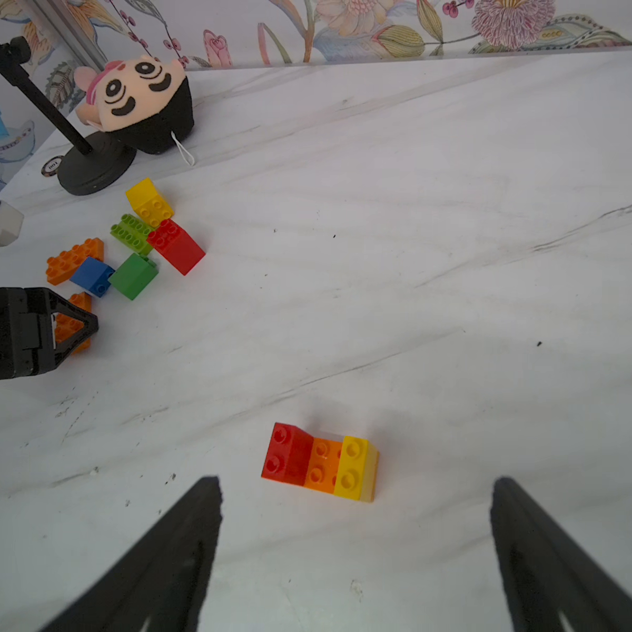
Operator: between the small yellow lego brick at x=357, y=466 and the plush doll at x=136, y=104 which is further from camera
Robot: the plush doll
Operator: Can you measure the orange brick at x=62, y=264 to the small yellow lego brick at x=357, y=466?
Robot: 40.6 centimeters
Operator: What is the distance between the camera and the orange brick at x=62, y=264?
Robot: 40.2 centimeters
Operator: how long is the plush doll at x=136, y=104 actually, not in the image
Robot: 14.4 centimeters
